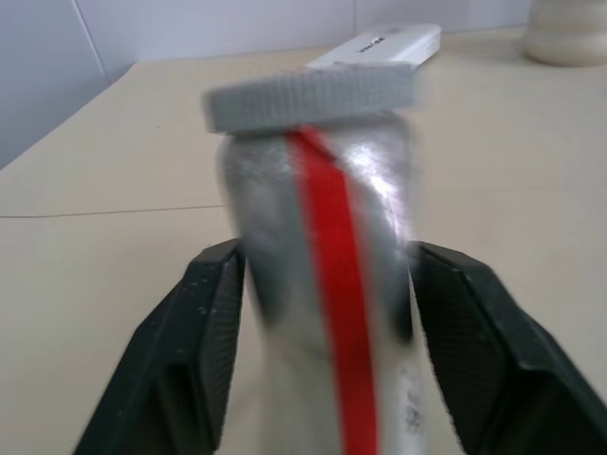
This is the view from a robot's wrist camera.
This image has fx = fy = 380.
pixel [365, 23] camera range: 58 cm.
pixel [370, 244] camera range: 8 cm.
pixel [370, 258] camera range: 8 cm.
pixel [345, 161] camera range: 7 cm.
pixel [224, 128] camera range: 8 cm.
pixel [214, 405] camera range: 7 cm.
